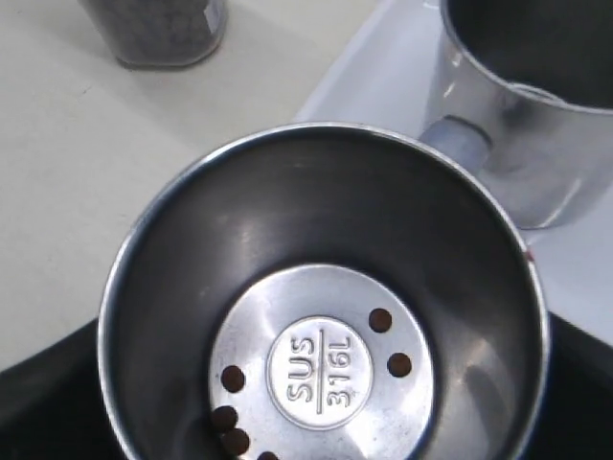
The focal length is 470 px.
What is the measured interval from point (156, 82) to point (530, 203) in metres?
0.19

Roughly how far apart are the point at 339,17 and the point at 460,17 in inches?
4.52

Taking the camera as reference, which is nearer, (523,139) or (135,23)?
(523,139)

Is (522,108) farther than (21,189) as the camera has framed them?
No

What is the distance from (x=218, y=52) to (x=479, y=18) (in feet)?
0.47

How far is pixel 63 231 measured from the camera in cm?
21.6

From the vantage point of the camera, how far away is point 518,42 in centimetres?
19.3

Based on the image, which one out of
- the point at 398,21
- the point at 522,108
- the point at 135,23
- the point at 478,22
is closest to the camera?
the point at 522,108

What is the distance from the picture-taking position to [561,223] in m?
0.20

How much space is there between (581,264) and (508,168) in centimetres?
6.0

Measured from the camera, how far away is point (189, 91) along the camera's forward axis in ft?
0.83

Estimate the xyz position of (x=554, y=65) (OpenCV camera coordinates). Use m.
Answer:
(0.102, -0.059, 0.195)

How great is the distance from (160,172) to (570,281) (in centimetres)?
18.4

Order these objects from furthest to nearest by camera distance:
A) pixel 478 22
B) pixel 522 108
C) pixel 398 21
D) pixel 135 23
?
pixel 398 21 > pixel 135 23 > pixel 478 22 > pixel 522 108

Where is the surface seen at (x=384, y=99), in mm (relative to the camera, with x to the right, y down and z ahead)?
(40, -56, 237)

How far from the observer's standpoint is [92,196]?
0.736 ft

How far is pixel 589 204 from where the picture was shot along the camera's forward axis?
0.19 metres

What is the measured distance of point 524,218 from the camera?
0.19m

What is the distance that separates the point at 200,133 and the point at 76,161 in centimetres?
6.2

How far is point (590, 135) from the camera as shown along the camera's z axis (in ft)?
0.46

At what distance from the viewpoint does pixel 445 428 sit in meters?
0.06

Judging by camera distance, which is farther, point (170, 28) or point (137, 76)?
point (137, 76)

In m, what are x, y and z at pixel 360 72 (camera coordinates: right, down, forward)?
(0.028, -0.070, 0.242)
